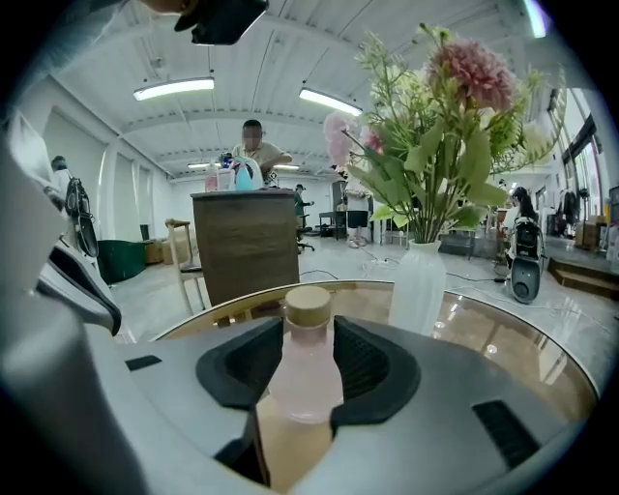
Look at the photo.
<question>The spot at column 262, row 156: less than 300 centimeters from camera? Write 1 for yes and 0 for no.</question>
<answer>1</answer>
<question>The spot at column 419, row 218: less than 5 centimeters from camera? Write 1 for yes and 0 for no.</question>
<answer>0</answer>
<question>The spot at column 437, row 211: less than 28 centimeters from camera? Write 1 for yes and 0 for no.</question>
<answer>1</answer>
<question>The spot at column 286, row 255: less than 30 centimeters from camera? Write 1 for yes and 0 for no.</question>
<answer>0</answer>
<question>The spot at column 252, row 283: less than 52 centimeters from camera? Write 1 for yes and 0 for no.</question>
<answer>0</answer>
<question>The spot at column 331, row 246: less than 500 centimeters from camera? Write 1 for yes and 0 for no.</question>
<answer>1</answer>
